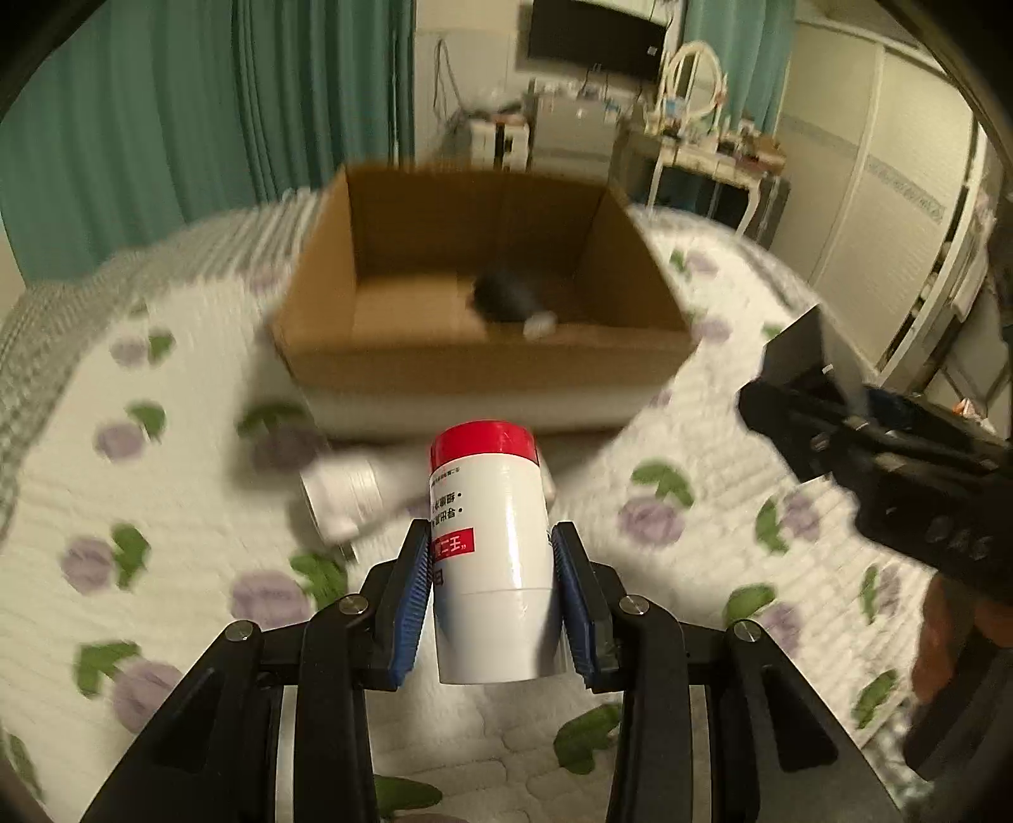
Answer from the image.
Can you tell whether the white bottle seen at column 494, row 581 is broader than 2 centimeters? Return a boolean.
True

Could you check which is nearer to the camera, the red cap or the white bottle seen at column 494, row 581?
The white bottle

